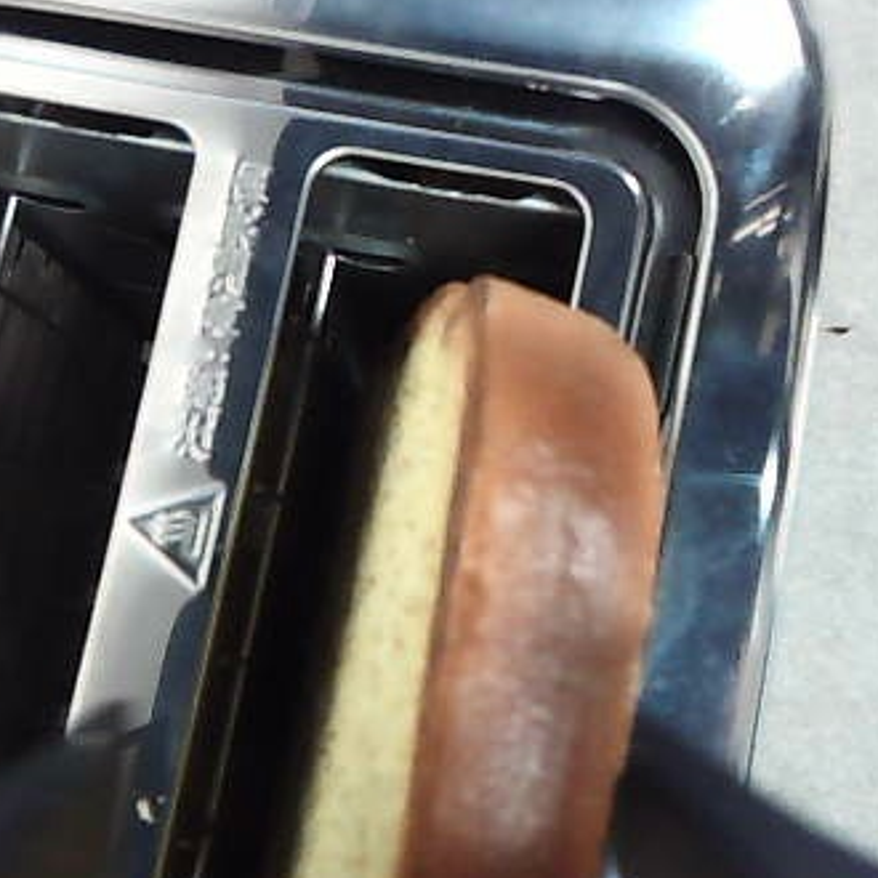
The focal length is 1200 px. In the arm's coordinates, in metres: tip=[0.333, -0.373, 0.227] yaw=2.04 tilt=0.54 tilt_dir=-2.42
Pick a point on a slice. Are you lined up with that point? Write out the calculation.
Slice: pixel (474, 735)
Where the gripper would land: (370, 781)
Error right in the image ≈ 0.013 m
Error up in the image ≈ 0.006 m
Image right, in the arm's axes = (cos(yaw), sin(yaw)) = (cos(2.04), sin(2.04)) = (-0.452, 0.892)
Image up, in the arm's axes = (-sin(yaw), cos(yaw)) = (-0.892, -0.452)
Move = error right · image right + error up · image up = 0.013 · (-0.452, 0.892) + 0.006 · (-0.892, -0.452) = (-0.011, 0.009) m
Goal = tip + move = (0.333, -0.373) + (-0.011, 0.009) = (0.322, -0.364) m
Distance to move = √((-0.011)² + 0.009²) = 0.014 m
Lined up (within 0.02 m)? 0.014 < 0.02, so yes
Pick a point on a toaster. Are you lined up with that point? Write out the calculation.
Toaster: pixel (107, 155)
Where the gripper would land: (370, 781)
Error right in the image ≈ -0.042 m
Error up in the image ≈ 0.087 m
Image right, in the arm's axes = (cos(yaw), sin(yaw)) = (cos(2.04), sin(2.04)) = (-0.452, 0.892)
Image up, in the arm's axes = (-sin(yaw), cos(yaw)) = (-0.892, -0.452)
Move = error right · image right + error up · image up = -0.042 · (-0.452, 0.892) + 0.087 · (-0.892, -0.452) = (-0.059, -0.077) m
Goal = tip + move = (0.333, -0.373) + (-0.059, -0.077) = (0.274, -0.450) m
Distance to move = √((-0.059)² + (-0.077)²) = 0.097 m
Lined up (within 0.02 m)? 0.097 ≥ 0.02, so no
